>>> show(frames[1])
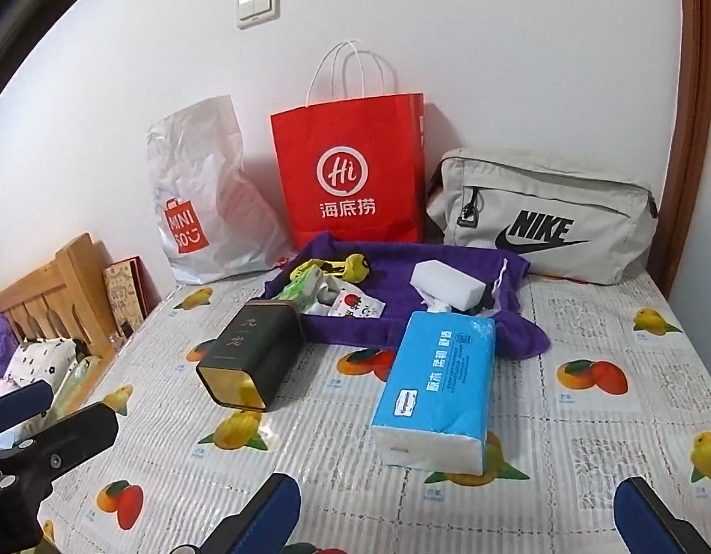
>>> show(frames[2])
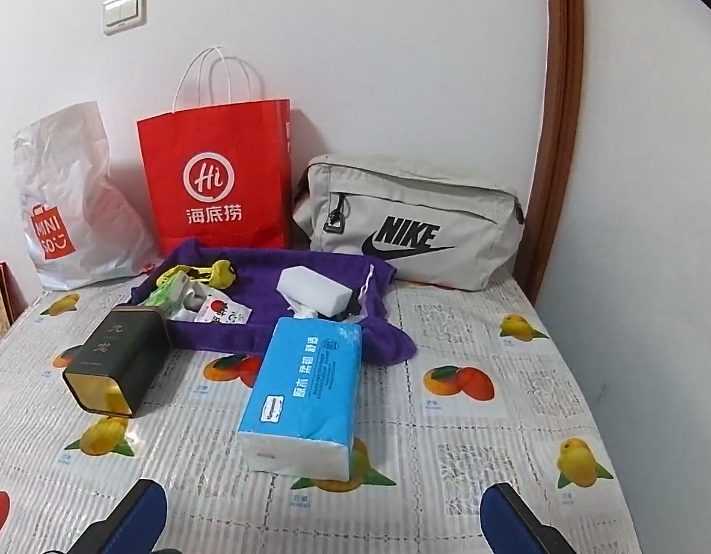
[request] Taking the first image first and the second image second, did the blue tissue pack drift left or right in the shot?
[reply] Left.
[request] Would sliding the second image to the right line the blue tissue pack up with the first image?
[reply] Yes.
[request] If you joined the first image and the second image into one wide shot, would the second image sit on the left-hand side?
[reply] No.
